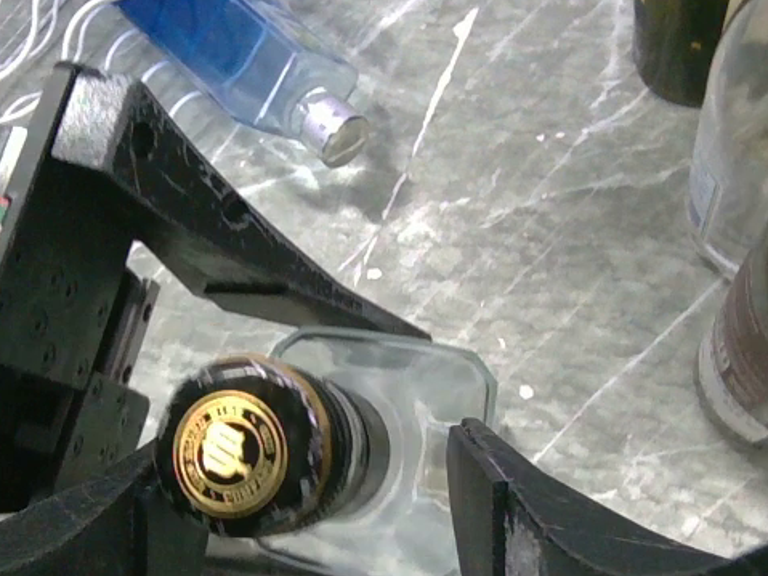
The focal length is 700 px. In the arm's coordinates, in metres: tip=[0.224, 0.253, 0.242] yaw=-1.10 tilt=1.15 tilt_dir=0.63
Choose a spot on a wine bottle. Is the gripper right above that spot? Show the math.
Wine bottle: at (690, 2)
Where the gripper would land: (333, 435)
Offset right in the image ≈ 0.105 m
Offset up in the image ≈ 0.197 m
Image right, in the arm's axes = (cos(yaw), sin(yaw)) = (cos(-1.10), sin(-1.10)) = (0.454, -0.891)
Image up, in the arm's axes = (-sin(yaw), cos(yaw)) = (0.891, 0.454)
Move = offset right * image right + offset up * image up = 0.105 * (0.454, -0.891) + 0.197 * (0.891, 0.454) = (0.223, -0.004) m
Target = tip + move = (0.224, 0.253) + (0.223, -0.004) = (0.447, 0.249) m
Distance to move = sqrt(0.223^2 + (-0.004)^2) = 0.223 m
Lined up (within 0.02 m)? 0.223 >= 0.02, so no
